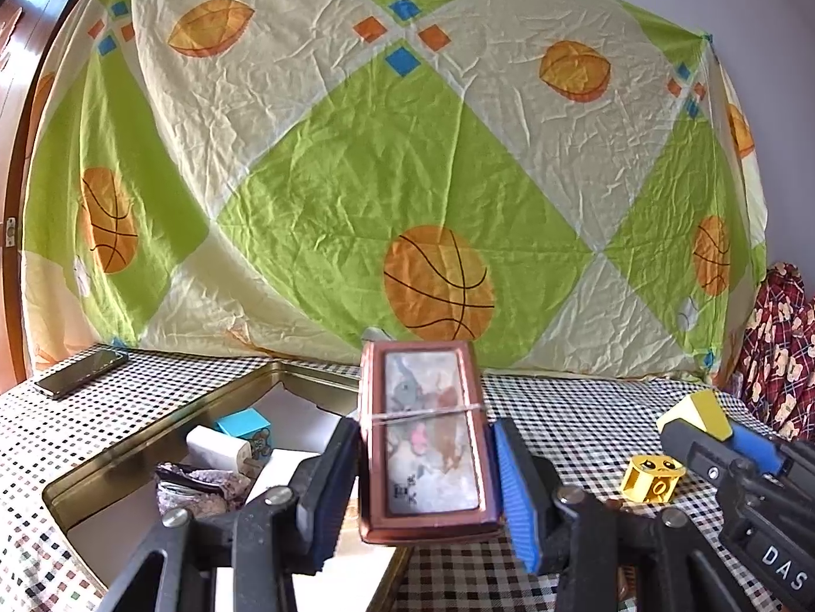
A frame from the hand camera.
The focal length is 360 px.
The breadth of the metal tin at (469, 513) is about 3.9 cm.
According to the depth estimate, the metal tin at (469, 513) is 9.6 cm from the camera.
